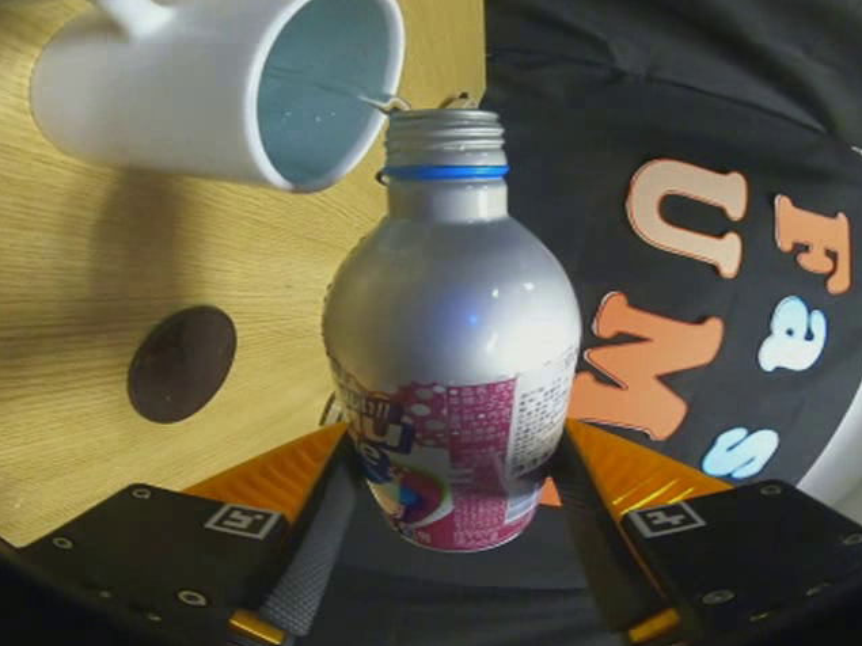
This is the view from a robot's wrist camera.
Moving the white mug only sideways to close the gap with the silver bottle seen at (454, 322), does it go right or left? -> right
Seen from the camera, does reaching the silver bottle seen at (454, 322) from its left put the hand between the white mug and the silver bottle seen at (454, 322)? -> yes
